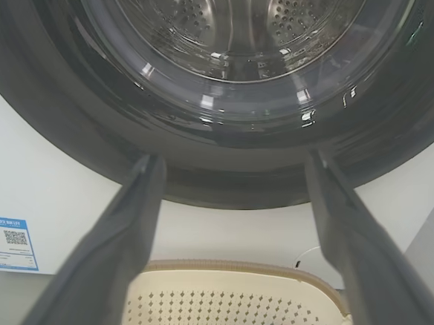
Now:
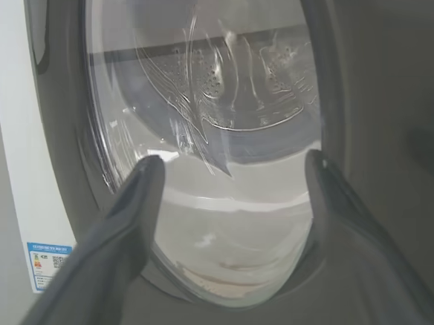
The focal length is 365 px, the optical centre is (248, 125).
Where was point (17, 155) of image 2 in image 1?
out of view
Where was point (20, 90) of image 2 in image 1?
out of view
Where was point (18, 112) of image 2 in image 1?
out of view
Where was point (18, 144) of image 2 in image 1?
out of view
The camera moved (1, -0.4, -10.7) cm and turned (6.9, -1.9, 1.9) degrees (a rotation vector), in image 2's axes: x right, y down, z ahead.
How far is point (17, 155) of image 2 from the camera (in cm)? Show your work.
Match in image 1: out of view, so can't triangulate
Depth ≈ 46.3 cm
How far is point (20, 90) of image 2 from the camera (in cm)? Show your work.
Match in image 1: out of view, so can't triangulate
Depth ≈ 42.3 cm
